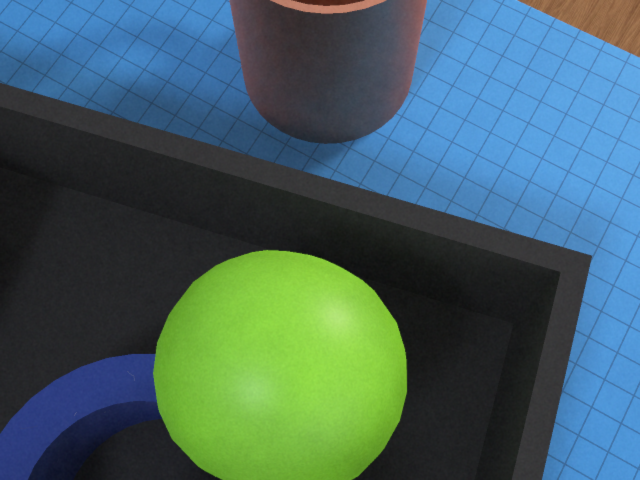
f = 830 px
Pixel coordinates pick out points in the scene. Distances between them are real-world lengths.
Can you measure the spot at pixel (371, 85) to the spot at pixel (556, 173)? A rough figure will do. Roughly 10 centimeters
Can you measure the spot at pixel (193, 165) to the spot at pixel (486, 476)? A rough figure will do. Roughly 15 centimeters
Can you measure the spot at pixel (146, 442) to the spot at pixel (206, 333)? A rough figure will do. Roughly 12 centimeters
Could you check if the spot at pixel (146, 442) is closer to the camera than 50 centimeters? Yes
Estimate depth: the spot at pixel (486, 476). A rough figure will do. Roughly 29 centimeters
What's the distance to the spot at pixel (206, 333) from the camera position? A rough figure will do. Roughly 22 centimeters
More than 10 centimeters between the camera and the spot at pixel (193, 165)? Yes
